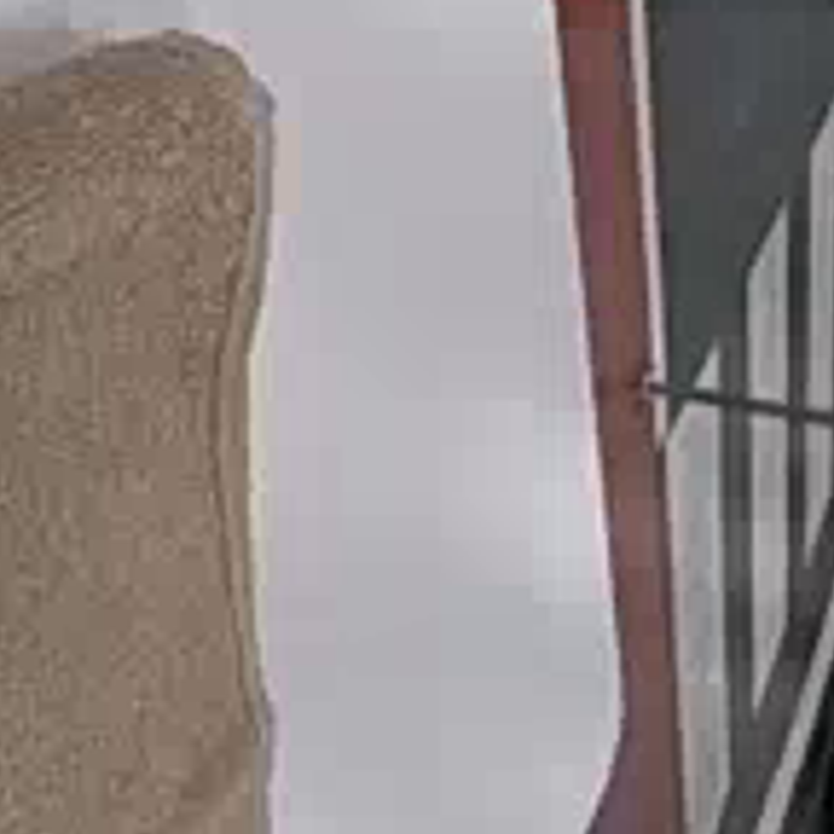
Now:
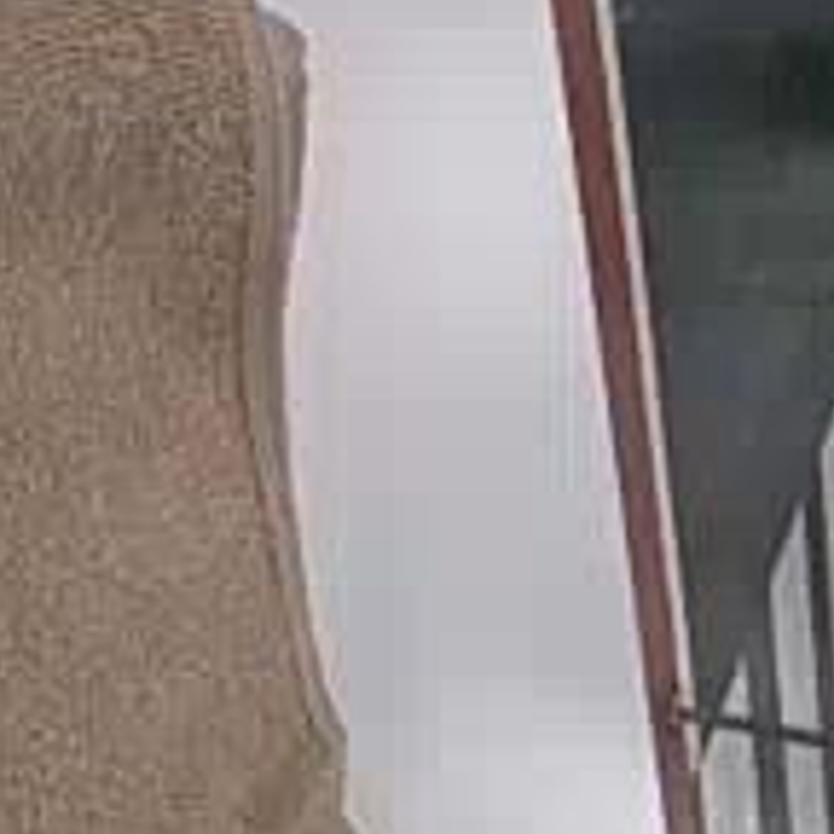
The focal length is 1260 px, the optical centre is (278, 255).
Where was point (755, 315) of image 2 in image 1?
[752, 8]
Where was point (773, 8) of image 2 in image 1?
out of view
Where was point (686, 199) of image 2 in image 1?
out of view
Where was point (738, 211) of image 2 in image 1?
out of view
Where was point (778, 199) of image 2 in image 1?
out of view
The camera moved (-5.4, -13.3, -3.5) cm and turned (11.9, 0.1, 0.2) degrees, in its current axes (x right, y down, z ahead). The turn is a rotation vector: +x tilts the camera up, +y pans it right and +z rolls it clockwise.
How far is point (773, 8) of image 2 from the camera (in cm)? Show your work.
Same point in image 1: out of view, so can't triangulate
Depth ≈ 371.2 cm
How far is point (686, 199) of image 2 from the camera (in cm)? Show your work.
Same point in image 1: out of view, so can't triangulate
Depth ≈ 309.1 cm
